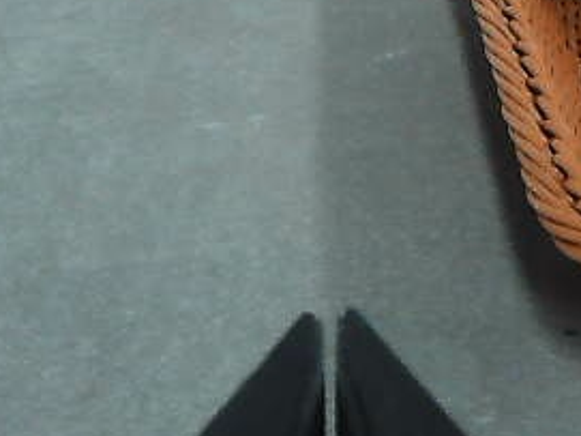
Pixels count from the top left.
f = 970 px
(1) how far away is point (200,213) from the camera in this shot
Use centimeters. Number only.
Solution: 33.6
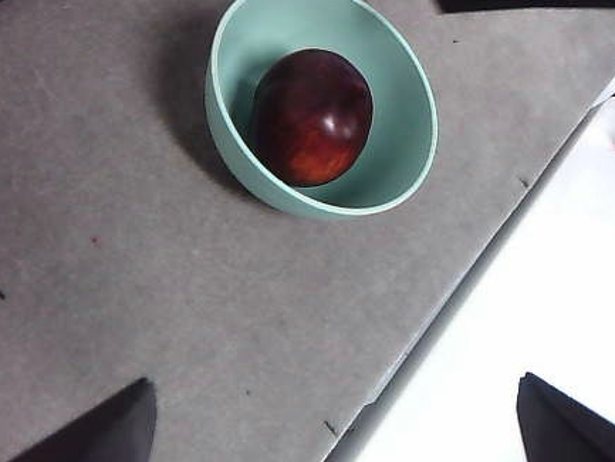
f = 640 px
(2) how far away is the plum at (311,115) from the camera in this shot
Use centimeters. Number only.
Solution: 29.6
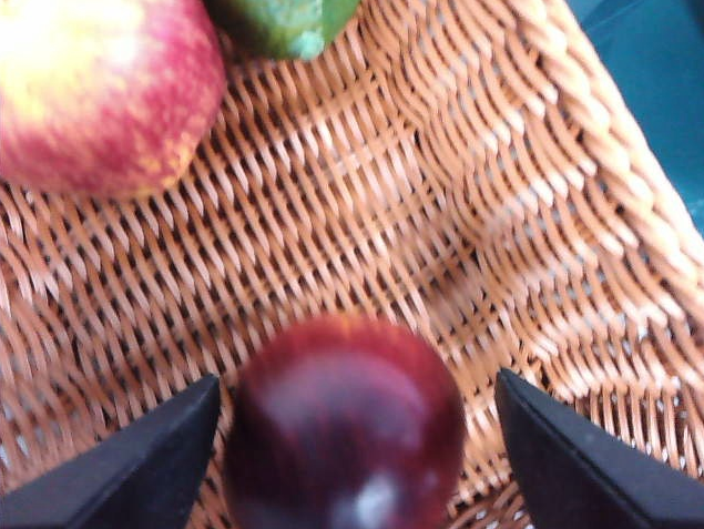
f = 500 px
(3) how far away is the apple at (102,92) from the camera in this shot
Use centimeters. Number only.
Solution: 10.9
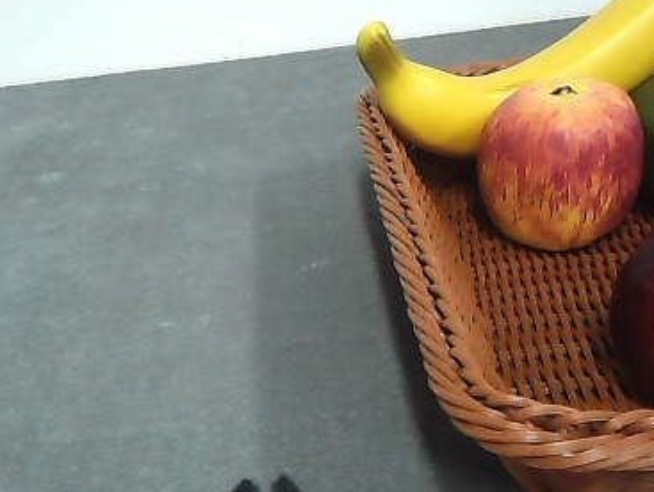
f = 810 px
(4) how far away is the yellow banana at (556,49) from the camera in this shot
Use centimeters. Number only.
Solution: 41.6
